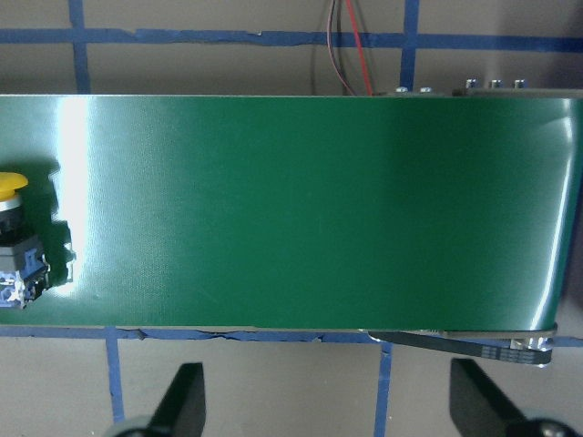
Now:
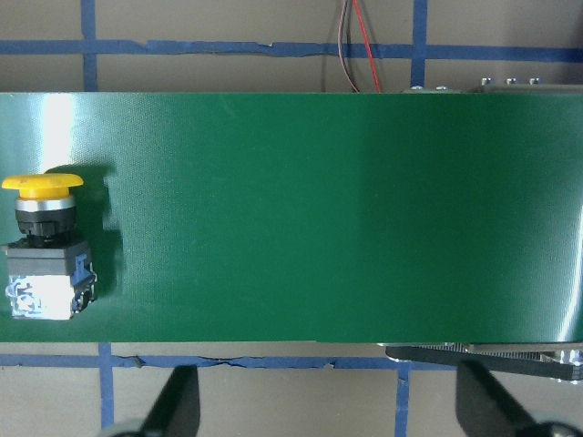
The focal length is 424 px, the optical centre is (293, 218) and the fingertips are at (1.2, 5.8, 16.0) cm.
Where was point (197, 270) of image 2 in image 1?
[185, 262]
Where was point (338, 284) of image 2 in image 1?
[324, 276]
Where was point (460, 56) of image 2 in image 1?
[452, 46]
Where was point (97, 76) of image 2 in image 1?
[87, 66]
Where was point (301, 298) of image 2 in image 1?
[287, 288]
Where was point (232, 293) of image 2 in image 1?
[220, 283]
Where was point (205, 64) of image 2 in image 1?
[194, 53]
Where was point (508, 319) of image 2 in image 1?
[482, 309]
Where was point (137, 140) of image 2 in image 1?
[128, 142]
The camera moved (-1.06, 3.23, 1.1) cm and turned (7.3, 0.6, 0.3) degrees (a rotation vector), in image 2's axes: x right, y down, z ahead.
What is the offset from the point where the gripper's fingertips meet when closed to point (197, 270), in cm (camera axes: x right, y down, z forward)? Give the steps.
Match in image 1: (185, 262)
Lens distortion: small
Corrected for the turn = (185, 262) rotated by (-7.3, -0.6, -0.3) degrees = (178, 318)
Parallax in y = 318 - 270 = 48 px
Pixels from centre = 318 - 218 = 100 px
Depth = (focal length × move down - pixels from centre × move ahead) / parallax = (424 × 3.23 - 100 × 1.1) / 48 = (1369.52 - 110) / 48 = 1259.52 / 48 = 26.2 cm
Right of the camera = (x - centre x) × depth / focal length = (197 - 293) × 26.2 / 424 = -5.9 cm
Down from the camera = (y - centre y) × depth / focal length = (270 - 218) × 26.2 / 424 = 3.2 cm
Offset = (right, down, depth) - fingertips = (-5.9, 3.2, 26.2) - (1.2, 5.8, 16.0) = (-7.1, -2.6, 10.2) cm
Between the fingers? no
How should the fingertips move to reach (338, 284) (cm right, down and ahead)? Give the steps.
Match in image 1: (324, 276)
Lens distortion: small
Corrected for the turn = (324, 276) rotated by (-7.3, -0.6, -0.3) degrees = (321, 332)
Parallax in y = 332 - 284 = 48 px
Pixels from centre = 332 - 218 = 114 px
Depth = (focal length × move down - pixels from centre × move ahead) / parallax = (424 × 3.23 - 114 × 1.1) / 48 = (1369.52 - 125.4) / 48 = 1244.12 / 48 = 25.9 cm
Right of the camera = (x - centre x) × depth / focal length = (338 - 293) × 25.9 / 424 = 2.7 cm
Down from the camera = (y - centre y) × depth / focal length = (284 - 218) × 25.9 / 424 = 4.0 cm
Offset = (right, down, depth) - fingertips = (2.7, 4.0, 25.9) - (1.2, 5.8, 16.0) = (1.5, -1.8, 9.9) cm
Between the fingers? no
